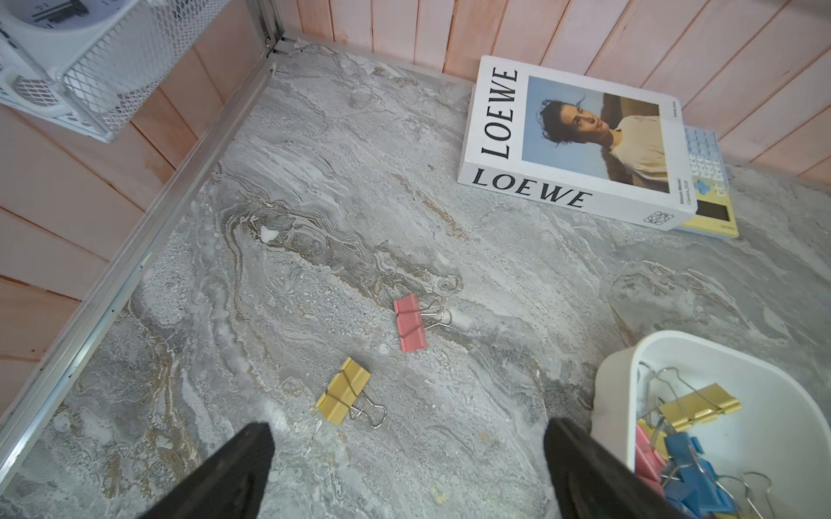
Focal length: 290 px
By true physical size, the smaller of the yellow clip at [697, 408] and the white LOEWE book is the yellow clip.
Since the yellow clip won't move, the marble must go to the right in the image to meet it.
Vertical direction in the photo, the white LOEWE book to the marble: down.
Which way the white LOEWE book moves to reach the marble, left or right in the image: left.
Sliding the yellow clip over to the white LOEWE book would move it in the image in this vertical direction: up.
